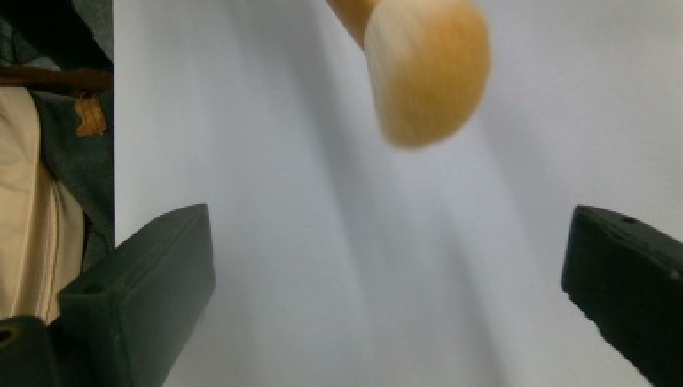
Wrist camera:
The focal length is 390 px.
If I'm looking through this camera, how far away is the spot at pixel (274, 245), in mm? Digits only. 174
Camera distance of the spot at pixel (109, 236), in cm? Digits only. 25.3
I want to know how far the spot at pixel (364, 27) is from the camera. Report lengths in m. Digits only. 0.103
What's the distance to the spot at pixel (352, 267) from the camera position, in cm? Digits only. 16.7
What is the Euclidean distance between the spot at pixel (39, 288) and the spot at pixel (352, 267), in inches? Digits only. 7.9
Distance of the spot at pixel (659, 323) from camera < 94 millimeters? Yes.
